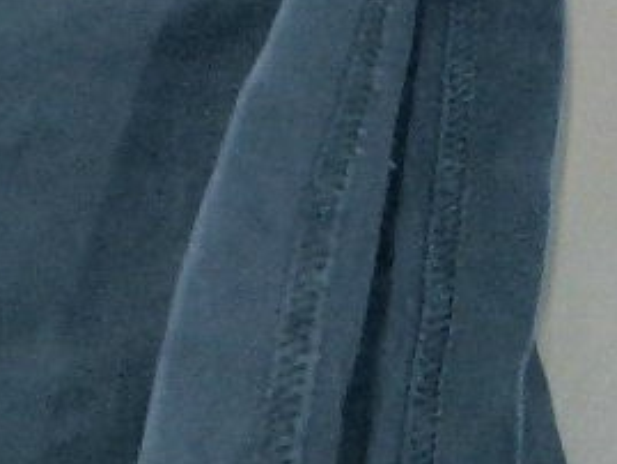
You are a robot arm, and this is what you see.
Q: camera to the doubled hem at [370, 242] distance pls
A: The doubled hem at [370, 242] sits about 0.194 m away.
Q: camera-to-spot at pixel [287, 17] minus camera-to-spot at pixel [159, 439]?
A: Around 0.041 m, I think.
Q: How far is the spot at pixel [576, 93] from where the picture was taken?
A: The spot at pixel [576, 93] sits about 0.240 m away.
Q: What's the z-distance of the spot at pixel [448, 387] from the camera?
A: The spot at pixel [448, 387] sits about 0.186 m away.
Q: If you measured straight from the spot at pixel [287, 17] to the doubled hem at [370, 242] with a ruler, what would you get?
A: 0.048 m or so.
